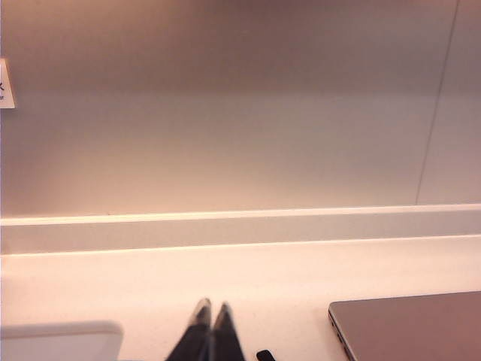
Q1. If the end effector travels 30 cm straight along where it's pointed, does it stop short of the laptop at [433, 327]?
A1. no

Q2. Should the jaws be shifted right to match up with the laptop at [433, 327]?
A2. yes

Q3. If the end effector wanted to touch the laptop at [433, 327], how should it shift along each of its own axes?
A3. 20.1 cm right, then 22.6 cm down, then 17.6 cm forward

